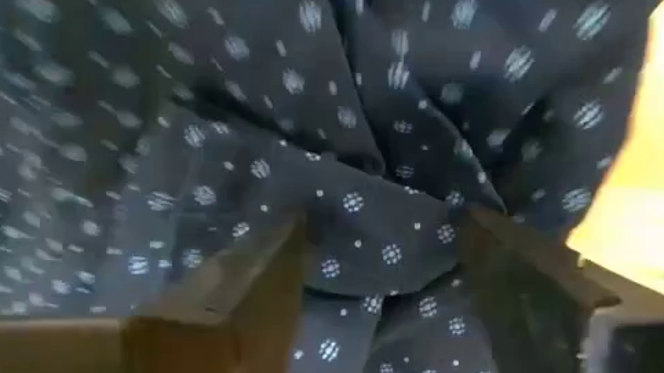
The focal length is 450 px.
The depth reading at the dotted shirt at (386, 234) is 11 centimetres.
